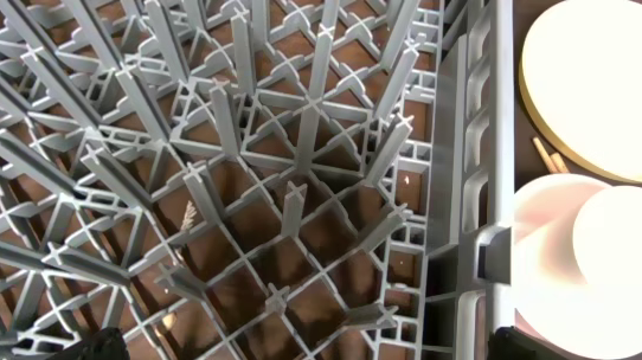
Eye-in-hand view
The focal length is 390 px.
Side offset from my fingertips to the small white cup at (x=620, y=267)? (Unit: inches) 6.6 right
The small white cup at (x=620, y=267) — how far ahead of the fingertips along the approach axis? (Unit: inches) 3.8
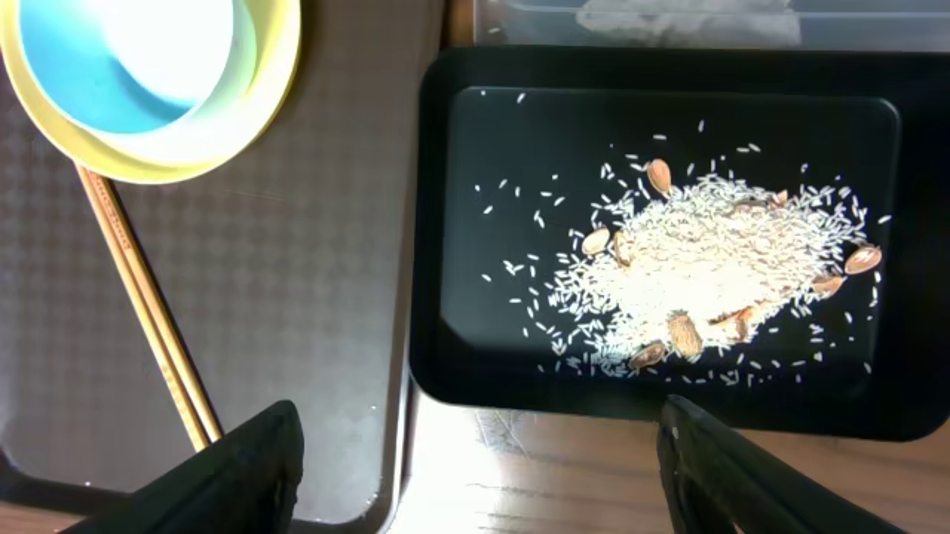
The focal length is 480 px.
Side offset from my fingertips to the black tray at (x=460, y=223)? (Unit: inches) 0.3 left
The black tray at (x=460, y=223) — how far ahead of the fingertips along the approach axis? (Unit: inches) 7.9
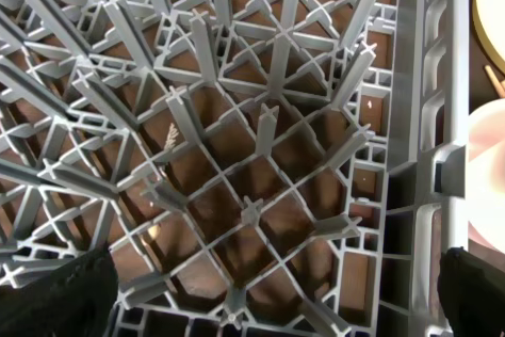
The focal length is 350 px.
Side offset from my fingertips to the pink bowl at (x=501, y=156)? (Unit: inches) 5.9 right
The pink bowl at (x=501, y=156) — how far ahead of the fingertips along the approach axis? (Unit: inches) 5.1
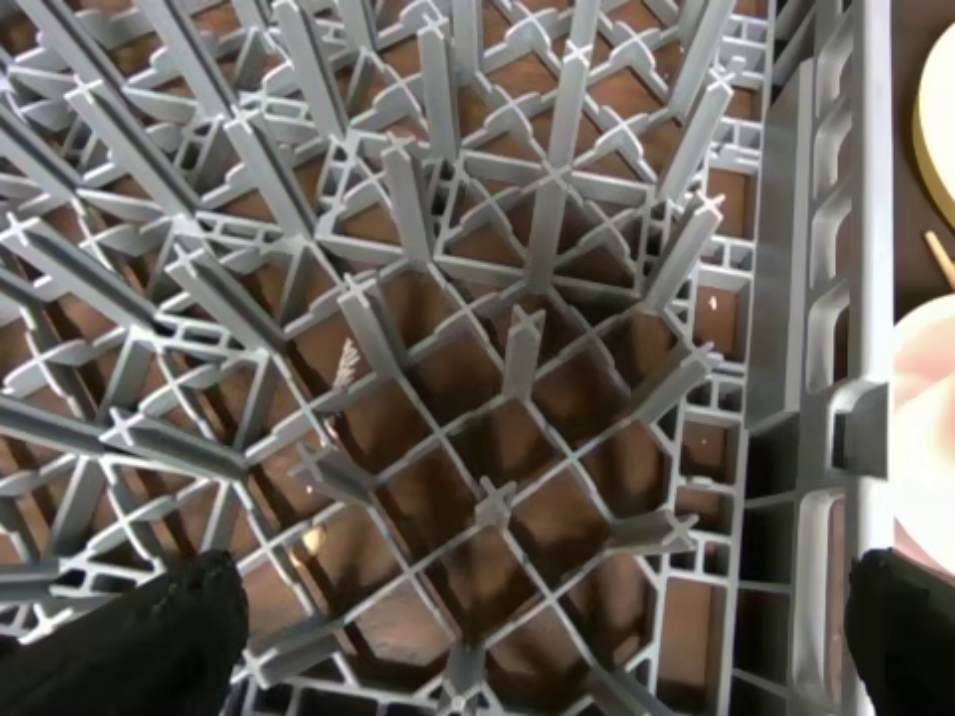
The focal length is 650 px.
Side offset from my fingertips to the pink bowl at (x=950, y=434)? (Unit: inches) 5.7 right
The pink bowl at (x=950, y=434) — how far ahead of the fingertips along the approach axis? (Unit: inches) 4.8
